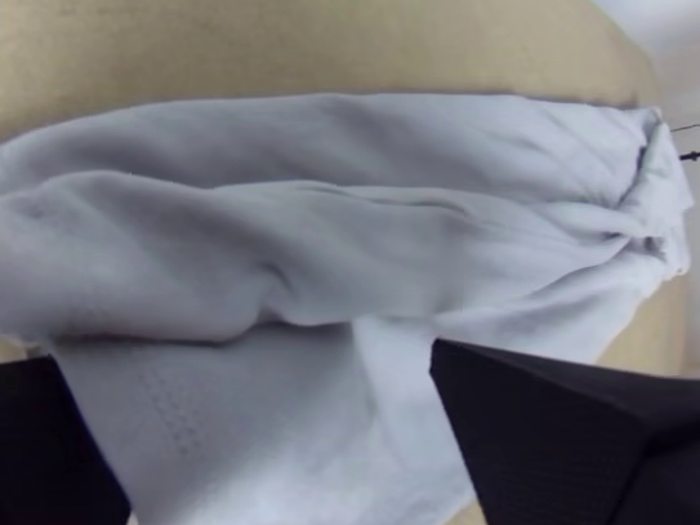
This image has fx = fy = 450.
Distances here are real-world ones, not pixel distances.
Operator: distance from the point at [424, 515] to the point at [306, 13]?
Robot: Roughly 20 cm.
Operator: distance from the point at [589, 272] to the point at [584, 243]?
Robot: Roughly 3 cm.
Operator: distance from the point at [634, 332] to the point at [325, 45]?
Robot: Roughly 40 cm.
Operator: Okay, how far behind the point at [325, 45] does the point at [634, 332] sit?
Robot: Roughly 23 cm.
